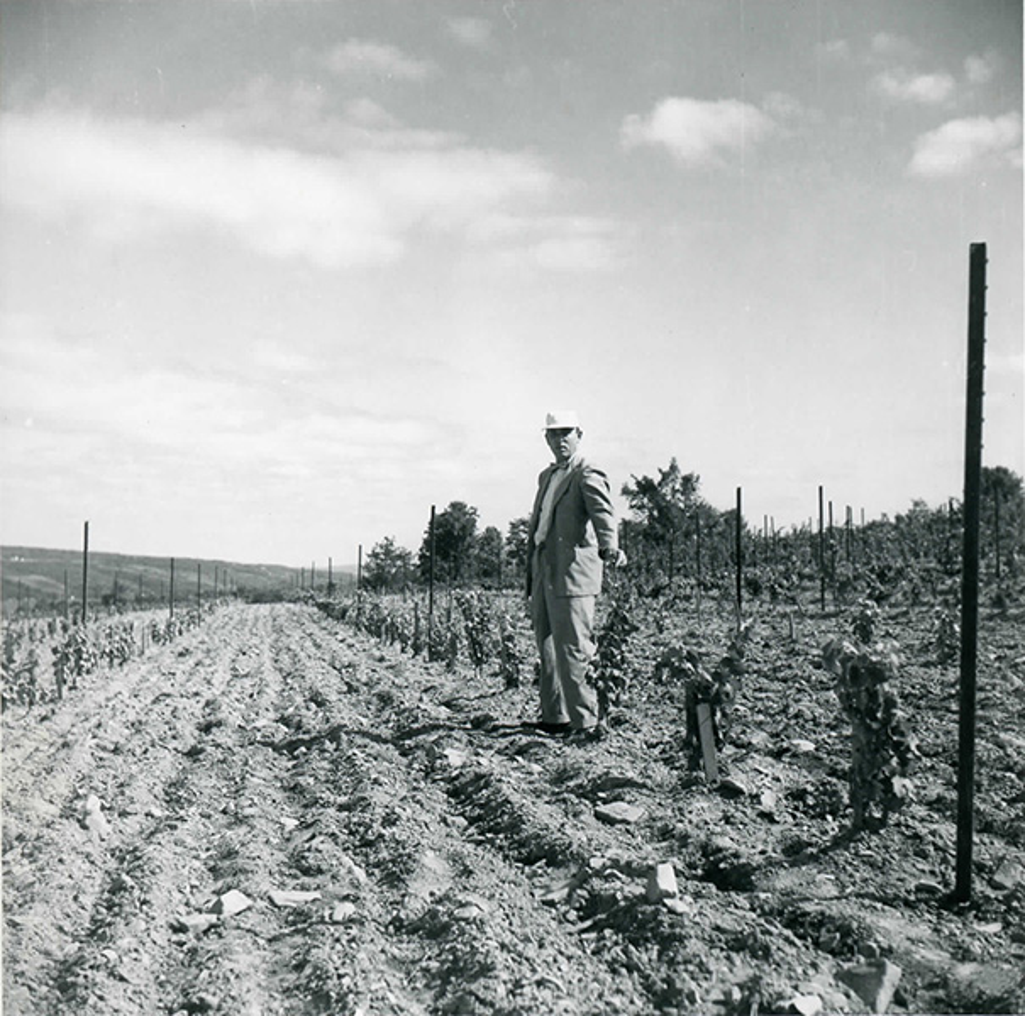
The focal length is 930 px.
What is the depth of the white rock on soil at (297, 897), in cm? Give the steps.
Edges: (268, 898), (320, 899)
Actual size ≈ 18.9 cm
Apparent size = √((320 − 268)² + (899 − 898)²) = 52 px
Distance = focal length × actual size / apparent size = 930 × 18.9 / 52 = 338.0 cm
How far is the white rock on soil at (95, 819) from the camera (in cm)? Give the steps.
Edges: (89, 794), (106, 839)
Actual size ≈ 21.6 cm
Apparent size = √((106 − 89)² + (839 − 794)²) = 48 px
Distance = focal length × actual size / apparent size = 930 × 21.6 / 48 = 418.5 cm
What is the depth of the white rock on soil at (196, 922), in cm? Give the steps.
Edges: (174, 929), (218, 918)
Actual size ≈ 15.5 cm
Apparent size = √((218 − 174)² + (929 − 918)²) = 45 px
Distance = focal length × actual size / apparent size = 930 × 15.5 / 45 = 320.3 cm
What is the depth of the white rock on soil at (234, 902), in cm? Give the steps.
Edges: (215, 914), (247, 896)
Actual size ≈ 12.9 cm
Apparent size = √((247 − 215)² + (914 − 896)²) = 37 px
Distance = focal length × actual size / apparent size = 930 × 12.9 / 37 = 324.2 cm
